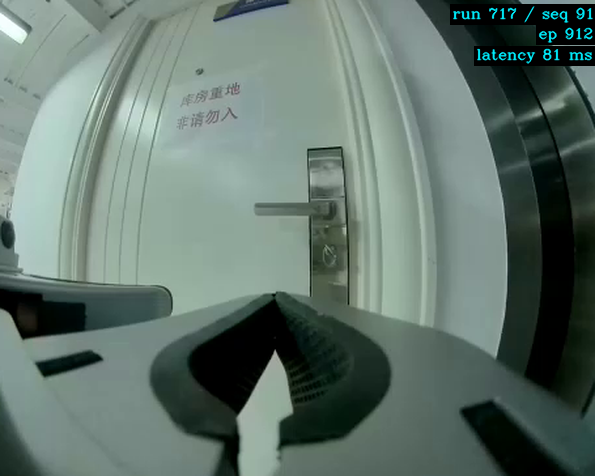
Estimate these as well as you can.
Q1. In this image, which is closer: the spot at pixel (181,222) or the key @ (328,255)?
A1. the key @ (328,255)

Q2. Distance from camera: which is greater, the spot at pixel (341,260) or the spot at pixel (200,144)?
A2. the spot at pixel (200,144)

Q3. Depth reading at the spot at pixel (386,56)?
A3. 29.1 cm

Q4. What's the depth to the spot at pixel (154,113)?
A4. 42.5 cm

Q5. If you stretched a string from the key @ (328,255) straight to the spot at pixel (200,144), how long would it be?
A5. 38.2 cm

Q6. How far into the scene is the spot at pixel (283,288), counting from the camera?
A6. 37.0 cm

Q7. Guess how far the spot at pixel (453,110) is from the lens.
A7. 29.6 cm

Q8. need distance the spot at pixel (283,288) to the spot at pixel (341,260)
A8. 11.9 cm

